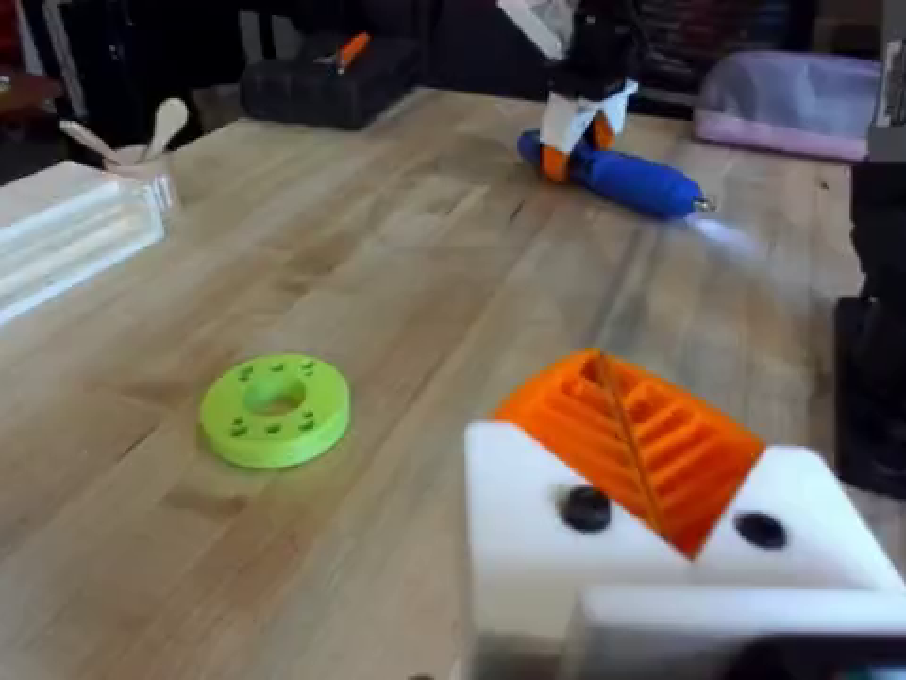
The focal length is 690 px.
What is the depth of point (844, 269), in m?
0.573
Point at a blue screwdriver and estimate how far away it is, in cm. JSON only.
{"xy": [646, 186], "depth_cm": 64.8}
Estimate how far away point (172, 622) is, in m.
0.317
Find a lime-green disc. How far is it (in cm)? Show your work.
Location: (276, 403)
Edge pixels: (201, 410), (350, 410)
Span in the image = 350 - 201 = 149 px
True span ≈ 8.8 cm
Depth = focal length · true span / span in the image = 690 · 8.8 / 149 = 40.8 cm
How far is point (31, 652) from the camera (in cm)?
30.6
